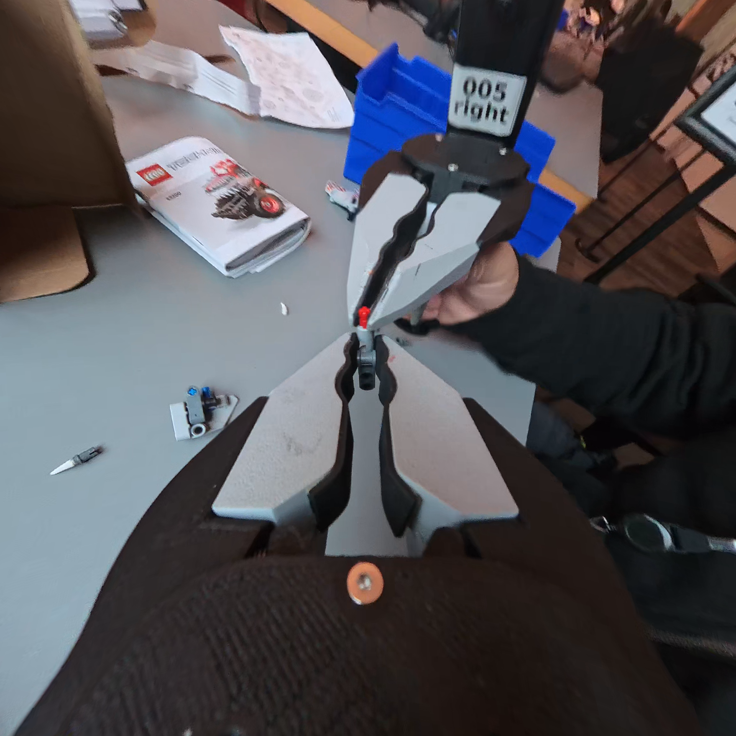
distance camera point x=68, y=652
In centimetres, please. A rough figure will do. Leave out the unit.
14
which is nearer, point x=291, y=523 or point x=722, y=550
point x=291, y=523
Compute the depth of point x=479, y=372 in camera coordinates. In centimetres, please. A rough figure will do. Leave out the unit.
31
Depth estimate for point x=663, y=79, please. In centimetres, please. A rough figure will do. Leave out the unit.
215
